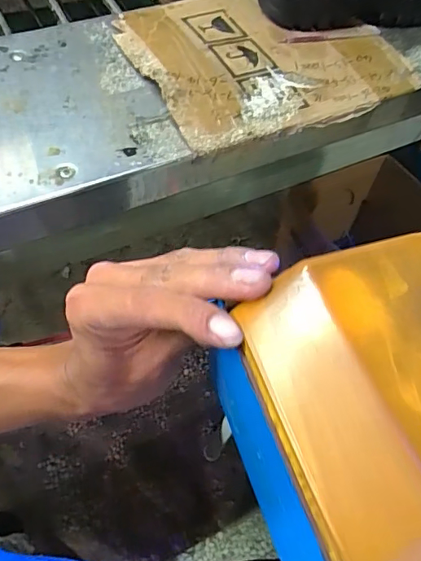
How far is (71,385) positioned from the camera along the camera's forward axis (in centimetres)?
30.1

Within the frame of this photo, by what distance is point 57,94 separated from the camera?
479 mm

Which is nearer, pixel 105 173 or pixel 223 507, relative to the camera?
pixel 105 173

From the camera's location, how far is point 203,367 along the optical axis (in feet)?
3.611

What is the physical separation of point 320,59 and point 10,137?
33.6cm

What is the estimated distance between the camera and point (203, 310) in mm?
221

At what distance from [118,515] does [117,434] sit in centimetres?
15.1

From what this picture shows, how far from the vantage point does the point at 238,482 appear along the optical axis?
95.8cm

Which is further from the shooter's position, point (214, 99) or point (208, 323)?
point (214, 99)

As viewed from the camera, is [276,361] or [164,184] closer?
[276,361]

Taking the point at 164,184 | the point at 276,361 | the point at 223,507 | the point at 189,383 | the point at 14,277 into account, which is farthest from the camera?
the point at 189,383

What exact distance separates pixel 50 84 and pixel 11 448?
750 millimetres

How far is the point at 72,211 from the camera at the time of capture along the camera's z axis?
43.8cm

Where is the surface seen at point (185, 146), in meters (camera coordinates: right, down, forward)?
(-0.023, -0.124, 0.452)

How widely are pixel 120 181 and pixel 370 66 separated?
31.6 cm

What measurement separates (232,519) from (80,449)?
0.325 meters

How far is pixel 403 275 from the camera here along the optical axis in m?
0.213

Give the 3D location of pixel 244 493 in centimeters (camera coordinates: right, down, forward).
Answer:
(6.6, 40.5, 94.6)

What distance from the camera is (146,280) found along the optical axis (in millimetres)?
249

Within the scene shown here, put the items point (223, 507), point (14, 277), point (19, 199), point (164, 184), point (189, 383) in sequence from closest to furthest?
point (19, 199) < point (164, 184) < point (14, 277) < point (223, 507) < point (189, 383)

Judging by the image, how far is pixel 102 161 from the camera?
1.431 ft

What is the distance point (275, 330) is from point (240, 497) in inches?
32.83

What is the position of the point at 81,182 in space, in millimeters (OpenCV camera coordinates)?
(-111, -85, 422)
